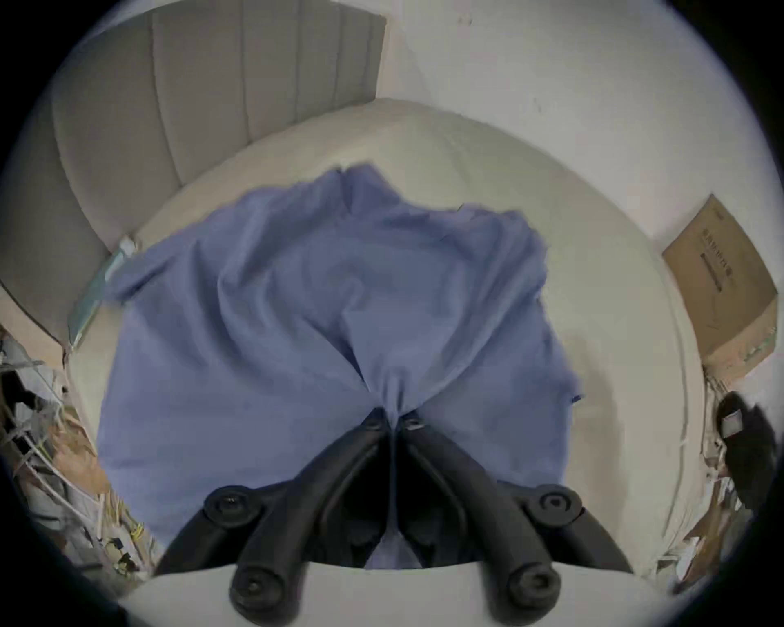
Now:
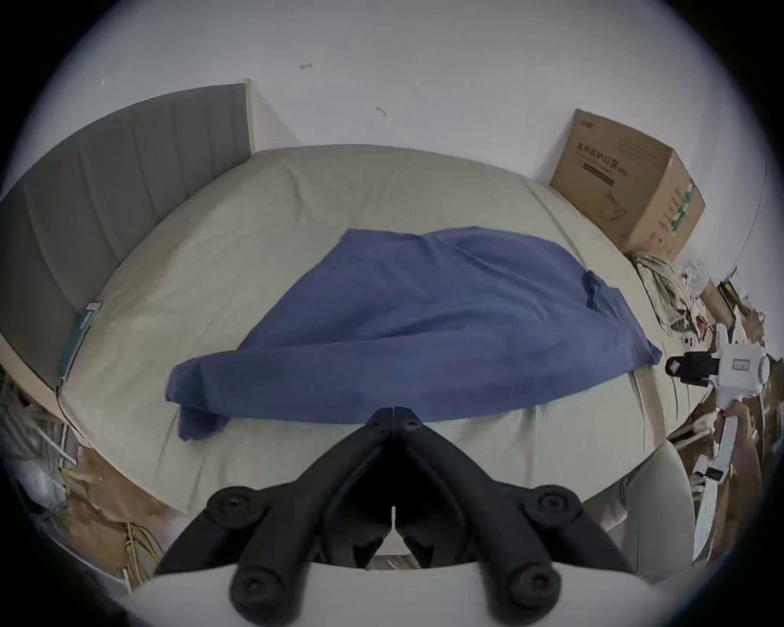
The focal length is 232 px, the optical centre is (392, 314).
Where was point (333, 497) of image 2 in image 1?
on the gripper
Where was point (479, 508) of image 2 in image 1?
on the gripper
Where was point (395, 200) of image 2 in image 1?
[572, 239]
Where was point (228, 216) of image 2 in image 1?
hidden
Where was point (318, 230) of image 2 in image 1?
hidden
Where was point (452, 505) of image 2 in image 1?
on the gripper
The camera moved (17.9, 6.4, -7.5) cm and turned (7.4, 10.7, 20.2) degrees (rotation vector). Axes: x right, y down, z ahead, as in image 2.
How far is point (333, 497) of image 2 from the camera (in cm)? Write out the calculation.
In image 1: it moves with the camera, so can't triangulate
Estimated depth ~ 5.1 cm
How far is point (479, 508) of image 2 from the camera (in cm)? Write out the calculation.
In image 1: it moves with the camera, so can't triangulate
Estimated depth ~ 4.3 cm
